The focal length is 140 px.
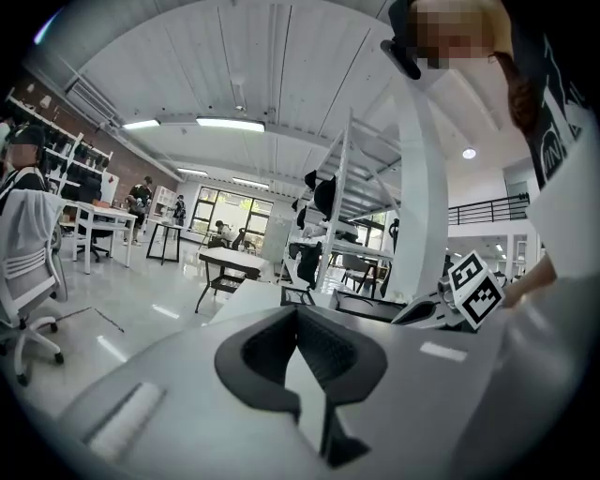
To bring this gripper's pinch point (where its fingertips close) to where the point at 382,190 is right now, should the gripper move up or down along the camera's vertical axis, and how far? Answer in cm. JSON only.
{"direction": "up", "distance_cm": 37.8}

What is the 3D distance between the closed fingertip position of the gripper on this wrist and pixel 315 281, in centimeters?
68.6

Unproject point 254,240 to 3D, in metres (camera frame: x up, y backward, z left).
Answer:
(-0.080, -4.399, 1.378)

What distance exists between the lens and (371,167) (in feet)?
2.695

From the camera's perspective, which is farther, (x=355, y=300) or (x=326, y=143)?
(x=326, y=143)

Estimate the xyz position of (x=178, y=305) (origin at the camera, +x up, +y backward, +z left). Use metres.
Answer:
(-0.780, -1.259, 1.378)

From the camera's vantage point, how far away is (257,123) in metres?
1.746

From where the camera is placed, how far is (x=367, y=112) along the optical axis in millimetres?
1464

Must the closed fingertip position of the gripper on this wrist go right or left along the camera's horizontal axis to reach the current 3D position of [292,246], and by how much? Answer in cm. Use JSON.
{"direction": "left", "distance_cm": 12.7}

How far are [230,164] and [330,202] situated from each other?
168.09 inches

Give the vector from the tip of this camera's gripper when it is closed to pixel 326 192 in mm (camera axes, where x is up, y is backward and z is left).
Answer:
(320, -689, -162)

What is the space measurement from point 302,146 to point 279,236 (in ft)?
10.000

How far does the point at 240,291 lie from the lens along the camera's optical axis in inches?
16.75

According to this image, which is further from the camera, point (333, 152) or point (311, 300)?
point (333, 152)

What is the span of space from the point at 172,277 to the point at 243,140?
10.213ft

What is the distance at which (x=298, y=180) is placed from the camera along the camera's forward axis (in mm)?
4198

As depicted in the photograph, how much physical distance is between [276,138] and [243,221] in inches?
106.33

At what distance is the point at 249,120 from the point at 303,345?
8.496 ft

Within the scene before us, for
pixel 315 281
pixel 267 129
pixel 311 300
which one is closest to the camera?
pixel 311 300

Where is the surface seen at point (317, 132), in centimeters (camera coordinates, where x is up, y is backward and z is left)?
(190.4, -219.4, -35.4)

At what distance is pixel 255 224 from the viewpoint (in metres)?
4.402

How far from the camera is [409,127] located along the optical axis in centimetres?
74.3

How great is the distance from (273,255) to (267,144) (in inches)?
135.73

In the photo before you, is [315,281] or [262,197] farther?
[262,197]

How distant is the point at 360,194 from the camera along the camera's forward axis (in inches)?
42.35

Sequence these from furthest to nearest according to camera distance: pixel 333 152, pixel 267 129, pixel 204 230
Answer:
pixel 204 230 > pixel 267 129 > pixel 333 152

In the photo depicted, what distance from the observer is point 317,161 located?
3105mm
